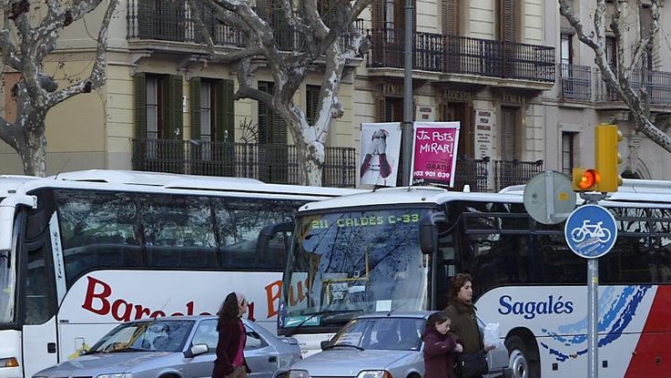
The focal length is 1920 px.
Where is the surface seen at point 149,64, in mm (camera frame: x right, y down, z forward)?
(-4457, -2994, 46032)

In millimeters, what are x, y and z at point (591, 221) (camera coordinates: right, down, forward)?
(2898, 372, 21833)

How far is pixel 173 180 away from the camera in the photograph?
95.9ft

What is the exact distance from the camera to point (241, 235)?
98.1 ft

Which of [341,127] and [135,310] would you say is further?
[341,127]

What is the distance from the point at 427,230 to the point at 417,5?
27321mm

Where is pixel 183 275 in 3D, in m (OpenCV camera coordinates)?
(-2.27, 1.29, 28.63)

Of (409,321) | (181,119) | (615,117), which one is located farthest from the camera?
(615,117)

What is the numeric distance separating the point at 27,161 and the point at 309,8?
619 centimetres

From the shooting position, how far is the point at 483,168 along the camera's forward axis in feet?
181

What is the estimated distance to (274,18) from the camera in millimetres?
47514

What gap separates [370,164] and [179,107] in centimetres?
561

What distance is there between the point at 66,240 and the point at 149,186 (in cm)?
224

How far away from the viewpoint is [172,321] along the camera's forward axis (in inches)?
1003

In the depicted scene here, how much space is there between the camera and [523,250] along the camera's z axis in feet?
95.4

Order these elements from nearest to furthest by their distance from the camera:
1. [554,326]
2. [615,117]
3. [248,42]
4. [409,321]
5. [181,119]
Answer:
[409,321], [554,326], [248,42], [181,119], [615,117]

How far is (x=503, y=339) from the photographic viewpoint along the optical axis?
28.1m

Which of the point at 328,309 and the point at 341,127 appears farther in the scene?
the point at 341,127

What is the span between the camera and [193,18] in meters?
45.6

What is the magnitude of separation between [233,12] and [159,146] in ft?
34.7

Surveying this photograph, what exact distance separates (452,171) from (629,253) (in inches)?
504

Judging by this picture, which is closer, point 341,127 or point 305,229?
point 305,229

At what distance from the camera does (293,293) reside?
27654mm
